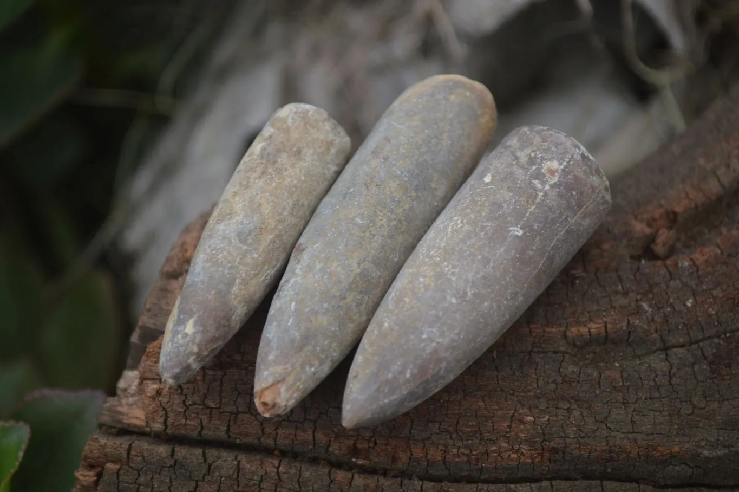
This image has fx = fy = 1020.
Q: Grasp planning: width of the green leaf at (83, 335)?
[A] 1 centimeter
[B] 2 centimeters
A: [B] 2 centimeters
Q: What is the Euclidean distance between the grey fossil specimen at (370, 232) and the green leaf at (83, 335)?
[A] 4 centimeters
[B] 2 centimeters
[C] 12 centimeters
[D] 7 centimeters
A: [C] 12 centimeters
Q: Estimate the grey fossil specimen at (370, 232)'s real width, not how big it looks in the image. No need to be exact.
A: 2 centimeters
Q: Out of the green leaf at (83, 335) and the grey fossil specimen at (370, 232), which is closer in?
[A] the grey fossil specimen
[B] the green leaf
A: [A] the grey fossil specimen
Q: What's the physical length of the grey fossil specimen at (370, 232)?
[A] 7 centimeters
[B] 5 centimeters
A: [A] 7 centimeters
